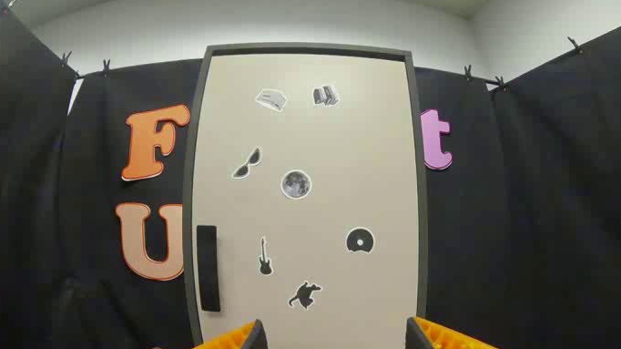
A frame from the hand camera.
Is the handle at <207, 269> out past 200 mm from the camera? yes
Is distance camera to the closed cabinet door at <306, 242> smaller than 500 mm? yes
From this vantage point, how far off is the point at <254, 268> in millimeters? 391 mm
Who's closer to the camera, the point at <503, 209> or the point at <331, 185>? the point at <331, 185>
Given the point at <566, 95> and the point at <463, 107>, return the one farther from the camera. the point at <463, 107>
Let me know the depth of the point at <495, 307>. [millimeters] 904 mm
